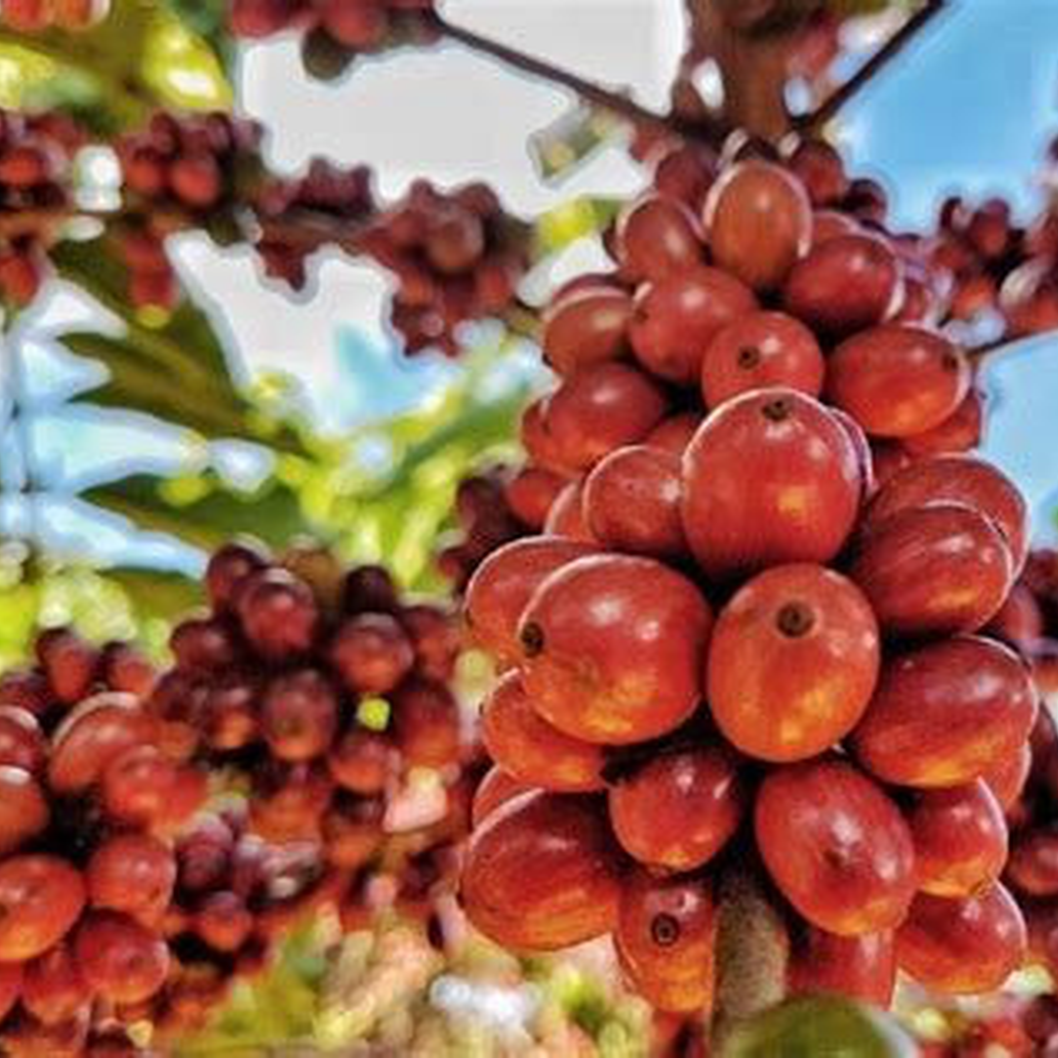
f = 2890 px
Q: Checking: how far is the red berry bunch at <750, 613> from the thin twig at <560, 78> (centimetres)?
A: 16.5cm
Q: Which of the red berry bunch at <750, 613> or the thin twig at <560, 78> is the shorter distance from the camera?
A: the red berry bunch
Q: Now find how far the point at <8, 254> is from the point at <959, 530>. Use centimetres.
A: 20.2cm
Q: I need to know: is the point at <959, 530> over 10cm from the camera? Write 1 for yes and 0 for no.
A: 1
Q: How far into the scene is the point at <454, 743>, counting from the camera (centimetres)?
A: 37.8cm
